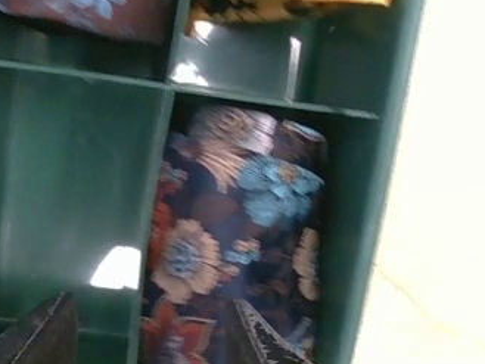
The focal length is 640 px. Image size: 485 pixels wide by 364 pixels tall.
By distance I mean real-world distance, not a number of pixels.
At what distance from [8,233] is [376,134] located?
15.3 cm

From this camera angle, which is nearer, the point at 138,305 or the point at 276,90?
the point at 138,305

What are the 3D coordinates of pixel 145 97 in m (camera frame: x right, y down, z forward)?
(-0.038, -0.032, 0.245)

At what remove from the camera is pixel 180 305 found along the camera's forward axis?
177 mm

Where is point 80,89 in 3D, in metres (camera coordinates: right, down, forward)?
(-0.063, -0.036, 0.243)

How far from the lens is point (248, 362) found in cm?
10.8

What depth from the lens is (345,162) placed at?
0.631 ft

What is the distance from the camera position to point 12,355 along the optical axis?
0.10m

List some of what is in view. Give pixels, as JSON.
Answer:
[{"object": "navy floral tie", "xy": [229, 270]}]

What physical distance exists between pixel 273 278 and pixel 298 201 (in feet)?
0.07

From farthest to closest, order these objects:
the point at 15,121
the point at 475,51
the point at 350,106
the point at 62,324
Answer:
the point at 475,51
the point at 15,121
the point at 350,106
the point at 62,324

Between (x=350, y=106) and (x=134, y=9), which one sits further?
(x=350, y=106)

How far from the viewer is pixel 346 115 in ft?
0.63

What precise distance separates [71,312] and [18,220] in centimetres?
11.7

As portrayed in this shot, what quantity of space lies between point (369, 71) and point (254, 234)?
2.35 inches

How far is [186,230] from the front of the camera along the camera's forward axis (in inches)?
7.02

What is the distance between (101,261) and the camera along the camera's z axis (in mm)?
256

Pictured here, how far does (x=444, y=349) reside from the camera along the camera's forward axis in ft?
0.95
